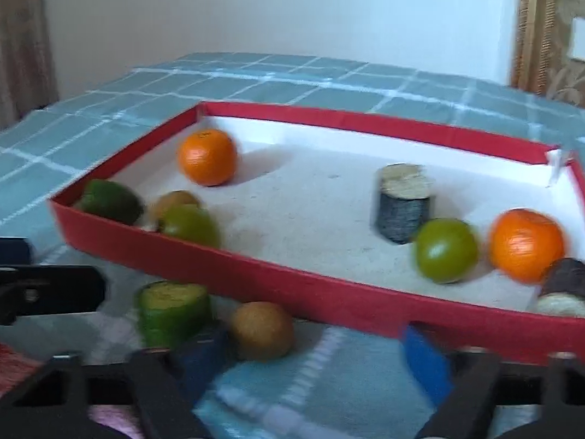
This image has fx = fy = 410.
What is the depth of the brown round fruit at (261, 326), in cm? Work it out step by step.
True size ~ 2.4 cm
Opposite edges: (261, 302), (261, 360)
Apparent size = 360 - 302 = 58 px
Distance from the camera = focal length * true size / apparent size = 410 * 2.4 / 58 = 17.0 cm
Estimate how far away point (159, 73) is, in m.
0.614
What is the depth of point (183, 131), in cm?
33.4
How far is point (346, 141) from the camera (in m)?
0.326
